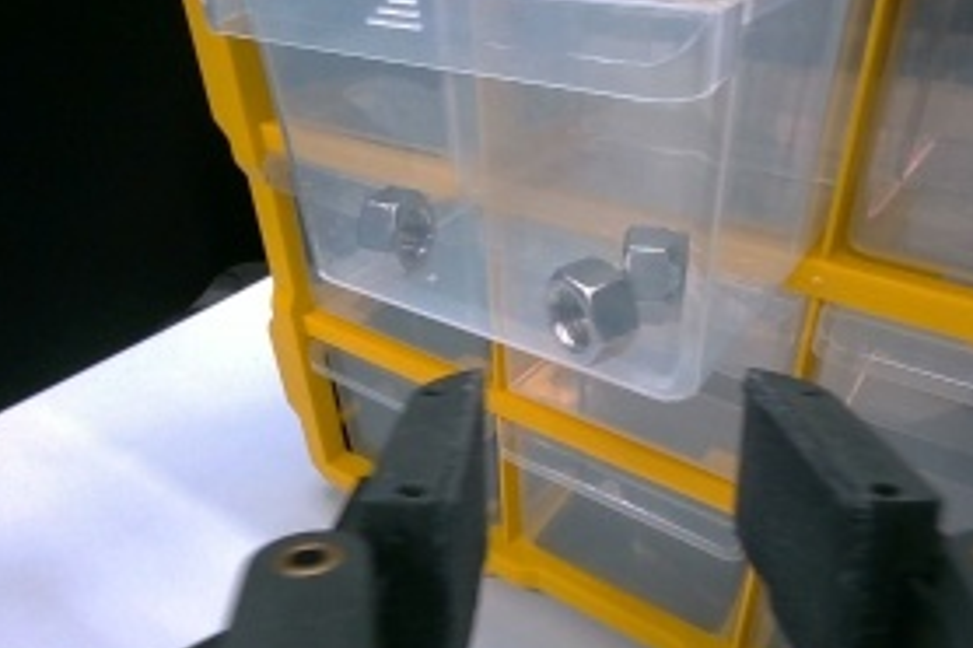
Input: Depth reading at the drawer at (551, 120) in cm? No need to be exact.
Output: 14 cm
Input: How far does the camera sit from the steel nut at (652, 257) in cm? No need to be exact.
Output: 15 cm
